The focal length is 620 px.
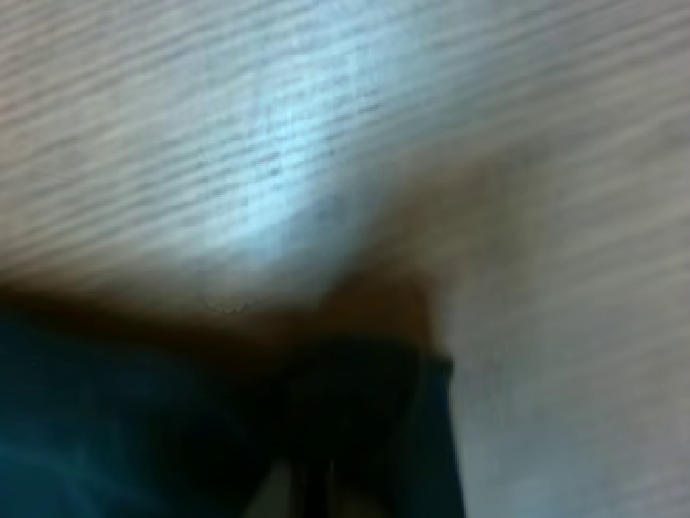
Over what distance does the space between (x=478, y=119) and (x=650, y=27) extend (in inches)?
1.74

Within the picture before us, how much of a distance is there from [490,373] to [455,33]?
8.7 centimetres

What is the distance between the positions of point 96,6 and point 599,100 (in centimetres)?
12.8

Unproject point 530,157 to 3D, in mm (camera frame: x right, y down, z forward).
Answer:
(46, -25, 156)

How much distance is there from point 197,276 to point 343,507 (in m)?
0.104

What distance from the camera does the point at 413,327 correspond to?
16.5cm

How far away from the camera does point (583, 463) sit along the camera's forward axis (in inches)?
6.66

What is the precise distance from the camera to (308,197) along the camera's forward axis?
161 millimetres

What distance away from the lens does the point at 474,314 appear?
0.538 ft

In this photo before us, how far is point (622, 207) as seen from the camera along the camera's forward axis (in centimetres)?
15.7

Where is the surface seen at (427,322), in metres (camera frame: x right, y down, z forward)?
(0.021, 0.017, 0.165)

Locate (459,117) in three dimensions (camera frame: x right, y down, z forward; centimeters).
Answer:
(2.8, -3.5, 15.5)

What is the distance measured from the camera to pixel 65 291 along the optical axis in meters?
0.170

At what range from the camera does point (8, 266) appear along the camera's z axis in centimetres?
16.9

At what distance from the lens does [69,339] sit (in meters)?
0.169

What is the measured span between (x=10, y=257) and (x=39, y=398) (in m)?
0.040

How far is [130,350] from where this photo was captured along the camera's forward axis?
167 mm

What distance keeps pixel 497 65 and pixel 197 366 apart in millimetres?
109
